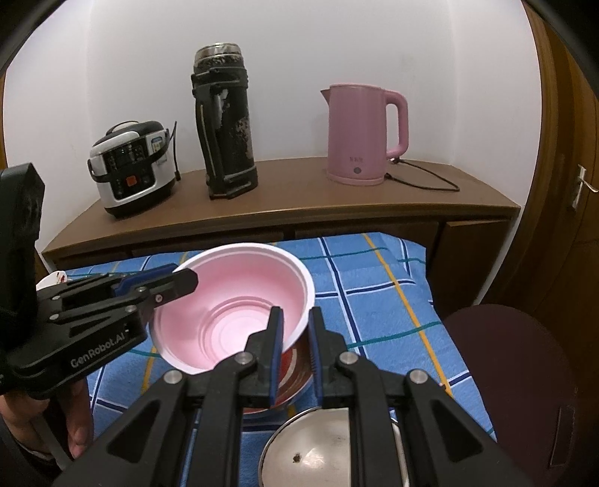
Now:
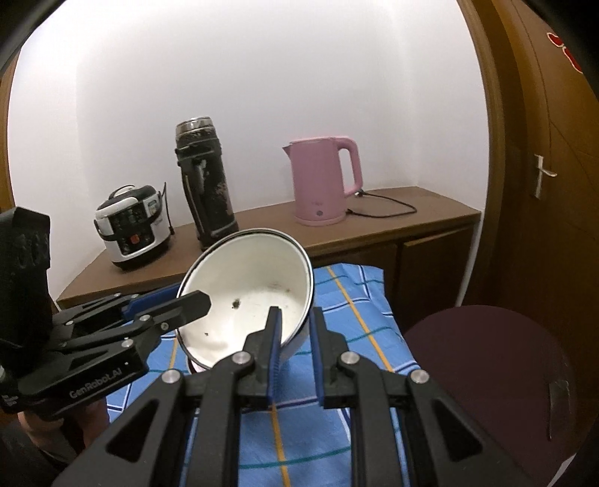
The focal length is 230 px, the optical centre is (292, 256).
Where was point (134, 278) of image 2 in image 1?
[128, 227]
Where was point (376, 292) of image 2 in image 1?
[418, 274]
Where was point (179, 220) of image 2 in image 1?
[188, 165]
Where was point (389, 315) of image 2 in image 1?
[431, 303]
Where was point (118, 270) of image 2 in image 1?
[110, 218]
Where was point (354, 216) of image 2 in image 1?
[393, 182]
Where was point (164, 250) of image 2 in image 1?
[165, 196]
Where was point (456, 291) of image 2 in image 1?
[480, 285]
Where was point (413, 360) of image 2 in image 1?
[466, 369]
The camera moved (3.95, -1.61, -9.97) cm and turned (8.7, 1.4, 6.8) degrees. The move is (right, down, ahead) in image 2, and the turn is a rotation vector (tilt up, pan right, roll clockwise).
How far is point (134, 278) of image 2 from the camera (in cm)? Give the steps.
In image 1: (128, 227)
Lens distortion: too large to triangulate
Estimated depth ≈ 48.1 cm
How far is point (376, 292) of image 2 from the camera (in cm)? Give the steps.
In image 1: (418, 274)
Lens distortion: too large to triangulate
Estimated depth ≈ 45.0 cm
